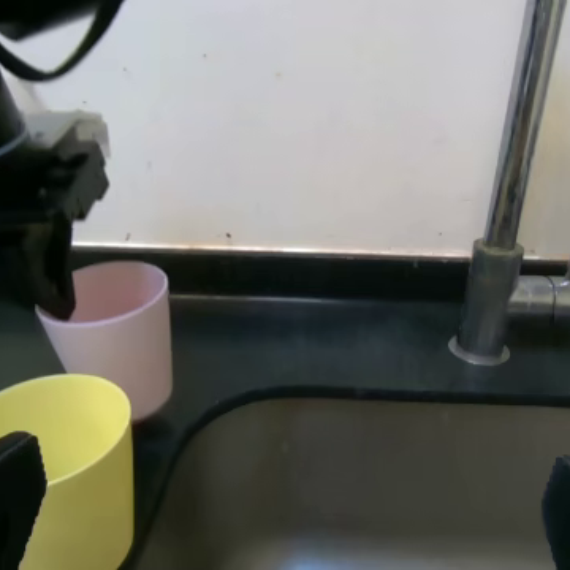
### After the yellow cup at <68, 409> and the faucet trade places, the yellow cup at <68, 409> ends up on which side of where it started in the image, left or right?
right

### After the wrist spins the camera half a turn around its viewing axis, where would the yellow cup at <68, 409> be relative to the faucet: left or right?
right

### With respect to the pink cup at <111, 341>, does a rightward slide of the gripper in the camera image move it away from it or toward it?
away from it

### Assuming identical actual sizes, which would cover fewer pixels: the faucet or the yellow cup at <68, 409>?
the faucet

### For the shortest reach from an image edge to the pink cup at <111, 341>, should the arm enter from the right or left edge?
left

